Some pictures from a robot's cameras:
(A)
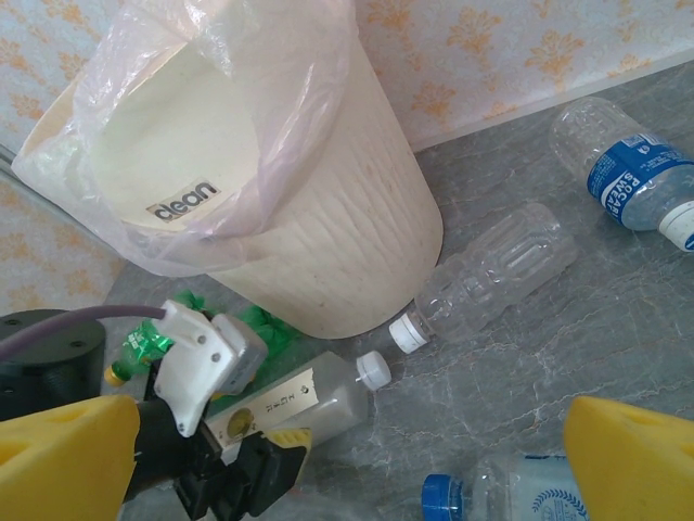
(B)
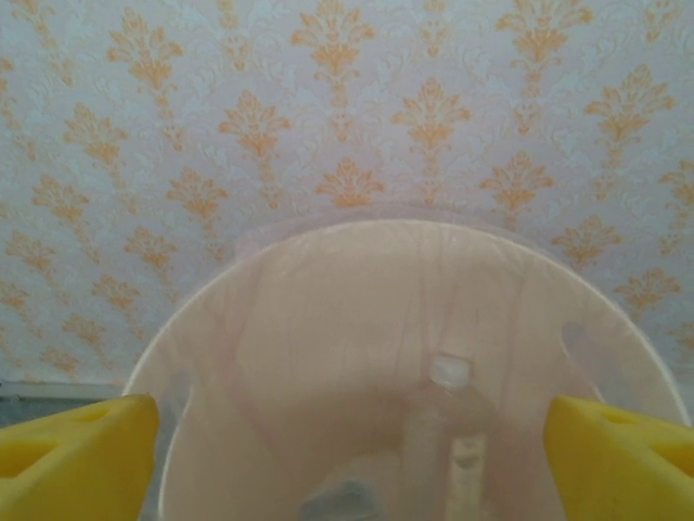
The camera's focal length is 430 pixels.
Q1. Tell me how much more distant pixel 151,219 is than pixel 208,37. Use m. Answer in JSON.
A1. {"value_m": 0.111}

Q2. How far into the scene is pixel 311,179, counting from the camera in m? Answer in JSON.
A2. {"value_m": 0.372}

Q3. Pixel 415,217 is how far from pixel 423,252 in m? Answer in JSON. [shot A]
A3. {"value_m": 0.039}

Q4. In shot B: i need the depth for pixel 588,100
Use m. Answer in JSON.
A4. {"value_m": 0.309}

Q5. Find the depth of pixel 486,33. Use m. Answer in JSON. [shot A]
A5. {"value_m": 0.468}

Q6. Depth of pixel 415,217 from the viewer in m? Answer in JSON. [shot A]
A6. {"value_m": 0.389}

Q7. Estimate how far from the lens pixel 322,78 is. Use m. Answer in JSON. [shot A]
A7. {"value_m": 0.234}

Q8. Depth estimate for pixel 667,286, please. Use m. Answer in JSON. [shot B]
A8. {"value_m": 0.410}

